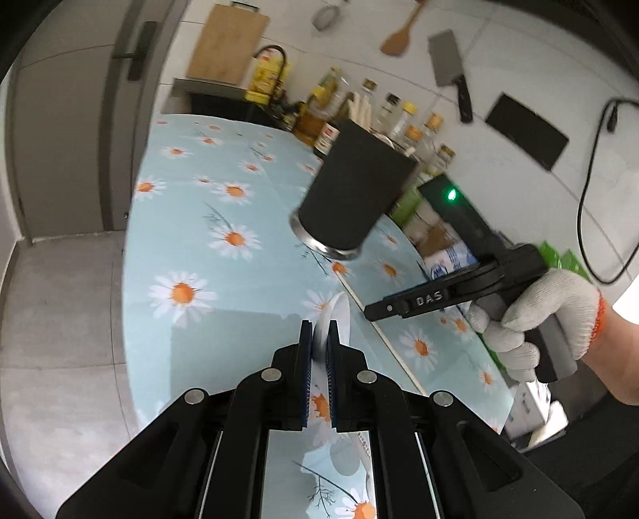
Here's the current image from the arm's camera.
(1) How far off is the surface at (386, 406) from the holder seen at (355, 199)?
Solution: Straight line: 249 millimetres.
(2) Would you say the chopstick seen at (383, 339) sits under 100 millimetres away from the camera? True or false?
Solution: False
(3) So how much further back is the surface at (205, 98) than the surface at (389, 97), then?
Solution: Around 276 millimetres, I think.
